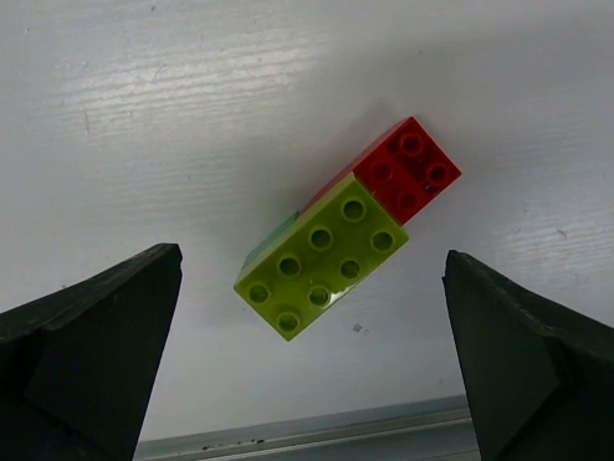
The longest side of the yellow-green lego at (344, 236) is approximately 6 centimetres.
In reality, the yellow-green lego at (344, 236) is 3 centimetres wide.
